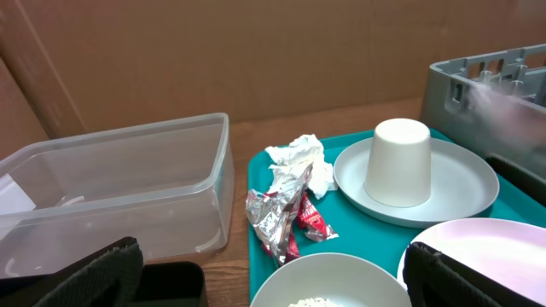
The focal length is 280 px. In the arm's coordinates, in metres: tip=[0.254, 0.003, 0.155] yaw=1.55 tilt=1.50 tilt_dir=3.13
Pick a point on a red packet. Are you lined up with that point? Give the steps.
Red packet: pixel (315, 219)
Where the gripper would land, going straight down: below the image
Gap right in the image ~ 0.028 m
Gap up in the image ~ 0.164 m
Image right, in the arm's axes = (cos(yaw), sin(yaw)) = (cos(1.55), sin(1.55)) = (0.021, 1.000)
Image up, in the arm's axes = (-sin(yaw), cos(yaw)) = (-1.000, 0.021)
Move = gap right * image right + gap up * image up = 0.028 * (0.021, 1.000) + 0.164 * (-1.000, 0.021) = (-0.163, 0.031) m
Goal = tip + move = (0.254, 0.003) + (-0.163, 0.031) = (0.091, 0.034) m
Distance to move = sqrt((-0.163)**2 + 0.031**2) = 0.166 m
Lined up (within 0.02 m)? 0.166 >= 0.02, so no
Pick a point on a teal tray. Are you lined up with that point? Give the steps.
Teal tray: pixel (358, 232)
Where the gripper would land, going straight down: below the image
Gap right in the image ~ 0.074 m
Gap up in the image ~ 0.154 m
Image right, in the arm's axes = (cos(yaw), sin(yaw)) = (cos(1.55), sin(1.55)) = (0.021, 1.000)
Image up, in the arm's axes = (-sin(yaw), cos(yaw)) = (-1.000, 0.021)
Move = gap right * image right + gap up * image up = 0.074 * (0.021, 1.000) + 0.154 * (-1.000, 0.021) = (-0.152, 0.077) m
Goal = tip + move = (0.254, 0.003) + (-0.152, 0.077) = (0.102, 0.080) m
Distance to move = sqrt((-0.152)**2 + 0.077**2) = 0.170 m
Lined up (within 0.02 m)? 0.170 >= 0.02, so no
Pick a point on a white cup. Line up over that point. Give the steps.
White cup: pixel (398, 162)
Where the gripper would land, going straight down: below the image
Gap right in the image ~ 0.123 m
Gap up in the image ~ 0.187 m
Image right, in the arm's axes = (cos(yaw), sin(yaw)) = (cos(1.55), sin(1.55)) = (0.021, 1.000)
Image up, in the arm's axes = (-sin(yaw), cos(yaw)) = (-1.000, 0.021)
Move = gap right * image right + gap up * image up = 0.123 * (0.021, 1.000) + 0.187 * (-1.000, 0.021) = (-0.184, 0.127) m
Goal = tip + move = (0.254, 0.003) + (-0.184, 0.127) = (0.070, 0.130) m
Distance to move = sqrt((-0.184)**2 + 0.127**2) = 0.224 m
Already lined up (within 0.02 m)? 0.224 >= 0.02, so no
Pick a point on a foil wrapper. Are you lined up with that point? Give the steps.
Foil wrapper: pixel (272, 212)
Where the gripper would land, going straight down: below the image
Gap right in the image ~ -0.016 m
Gap up in the image ~ 0.155 m
Image right, in the arm's axes = (cos(yaw), sin(yaw)) = (cos(1.55), sin(1.55)) = (0.021, 1.000)
Image up, in the arm's axes = (-sin(yaw), cos(yaw)) = (-1.000, 0.021)
Move = gap right * image right + gap up * image up = -0.016 * (0.021, 1.000) + 0.155 * (-1.000, 0.021) = (-0.155, -0.013) m
Goal = tip + move = (0.254, 0.003) + (-0.155, -0.013) = (0.099, -0.010) m
Distance to move = sqrt((-0.155)**2 + (-0.013)**2) = 0.156 m
Lined up (within 0.02 m)? 0.156 >= 0.02, so no
